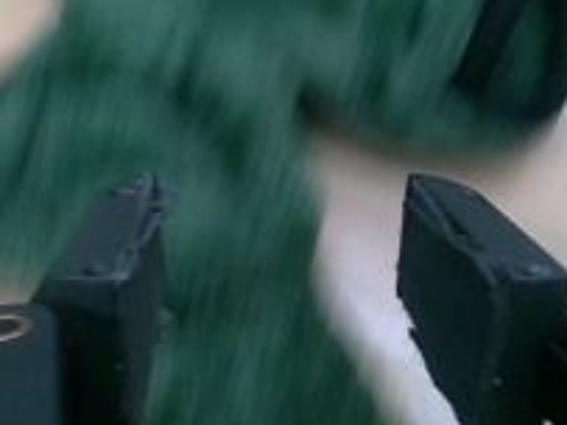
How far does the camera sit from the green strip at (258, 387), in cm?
12.8 centimetres, roughly.
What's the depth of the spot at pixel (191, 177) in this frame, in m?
I'd say 0.160 metres.
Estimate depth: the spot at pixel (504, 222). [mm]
85 millimetres.
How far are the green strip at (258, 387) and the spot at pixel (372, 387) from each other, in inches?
approx 1.0 inches
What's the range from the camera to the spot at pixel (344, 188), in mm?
Approximately 166 millimetres.
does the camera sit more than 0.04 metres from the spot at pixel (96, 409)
Yes
